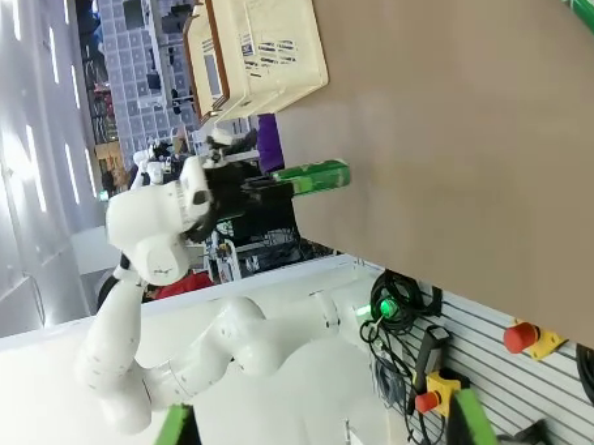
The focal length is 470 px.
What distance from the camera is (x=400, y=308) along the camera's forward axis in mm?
1013

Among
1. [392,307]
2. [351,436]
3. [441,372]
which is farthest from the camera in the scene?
[351,436]

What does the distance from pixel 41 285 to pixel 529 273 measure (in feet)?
15.368

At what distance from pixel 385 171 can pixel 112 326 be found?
1.967ft

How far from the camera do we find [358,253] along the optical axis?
3.048 feet

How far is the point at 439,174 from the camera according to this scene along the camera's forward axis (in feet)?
2.048

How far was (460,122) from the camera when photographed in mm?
556

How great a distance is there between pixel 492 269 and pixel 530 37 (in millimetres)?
285

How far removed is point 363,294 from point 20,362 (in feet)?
5.190

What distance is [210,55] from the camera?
3.724 feet

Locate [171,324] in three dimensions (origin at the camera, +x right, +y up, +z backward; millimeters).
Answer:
(-545, -438, -1960)

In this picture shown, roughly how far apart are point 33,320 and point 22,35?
3.313 meters

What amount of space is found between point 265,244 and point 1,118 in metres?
2.779

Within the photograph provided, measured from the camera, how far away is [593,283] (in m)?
0.401

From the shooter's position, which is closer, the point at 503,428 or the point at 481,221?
the point at 481,221

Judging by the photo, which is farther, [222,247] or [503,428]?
[222,247]

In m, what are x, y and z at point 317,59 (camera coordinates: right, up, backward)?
(0.041, 0.314, -0.868)

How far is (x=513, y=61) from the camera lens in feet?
1.461

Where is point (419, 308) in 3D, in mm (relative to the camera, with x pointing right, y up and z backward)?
(261, -180, -965)

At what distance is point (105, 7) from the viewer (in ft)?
20.533

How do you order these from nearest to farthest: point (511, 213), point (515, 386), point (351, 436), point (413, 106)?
point (511, 213) < point (413, 106) < point (515, 386) < point (351, 436)

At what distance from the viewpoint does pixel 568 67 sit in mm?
378

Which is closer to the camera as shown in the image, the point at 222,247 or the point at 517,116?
the point at 517,116
